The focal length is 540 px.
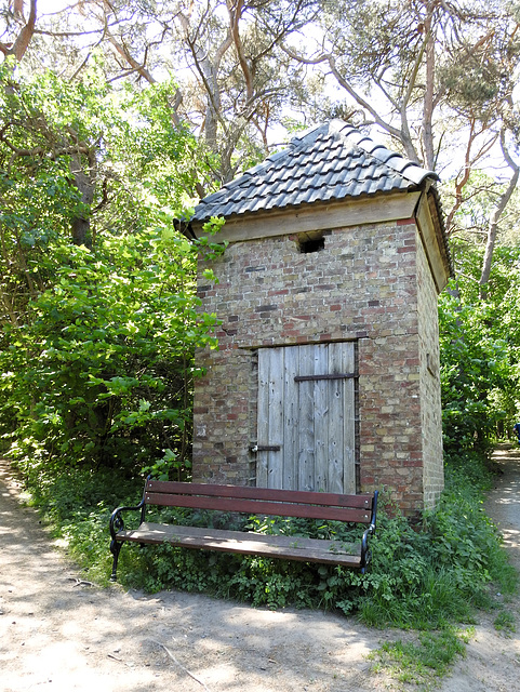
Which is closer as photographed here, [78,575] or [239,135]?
[78,575]

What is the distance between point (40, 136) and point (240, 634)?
32.3ft

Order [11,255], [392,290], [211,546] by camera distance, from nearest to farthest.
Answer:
[211,546], [392,290], [11,255]

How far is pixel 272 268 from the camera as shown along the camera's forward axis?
22.6 ft

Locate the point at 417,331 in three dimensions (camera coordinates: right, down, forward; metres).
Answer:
(1.77, -0.16, 6.05)

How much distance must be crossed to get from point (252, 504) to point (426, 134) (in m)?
13.7

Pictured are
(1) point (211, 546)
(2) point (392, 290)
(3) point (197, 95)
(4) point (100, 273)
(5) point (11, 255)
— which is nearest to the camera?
(1) point (211, 546)

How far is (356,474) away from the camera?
239 inches

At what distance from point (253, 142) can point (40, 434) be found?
1114cm

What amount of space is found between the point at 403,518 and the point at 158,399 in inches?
173

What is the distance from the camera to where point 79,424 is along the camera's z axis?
931 centimetres

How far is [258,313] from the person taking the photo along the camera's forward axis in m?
6.84

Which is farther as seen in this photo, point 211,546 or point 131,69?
point 131,69

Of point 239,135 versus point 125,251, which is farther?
point 239,135

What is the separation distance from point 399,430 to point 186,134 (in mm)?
9199

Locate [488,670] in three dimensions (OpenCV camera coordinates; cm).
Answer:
(159, 227, 376)

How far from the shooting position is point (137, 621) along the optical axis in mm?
4453

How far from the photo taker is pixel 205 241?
6.98 m

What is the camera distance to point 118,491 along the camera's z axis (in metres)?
8.79

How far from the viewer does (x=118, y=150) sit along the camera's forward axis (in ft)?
36.7

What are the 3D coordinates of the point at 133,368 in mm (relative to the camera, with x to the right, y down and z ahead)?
(-1957, 343, 8328)

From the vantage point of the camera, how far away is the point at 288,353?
21.9 feet

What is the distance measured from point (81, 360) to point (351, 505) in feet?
13.3
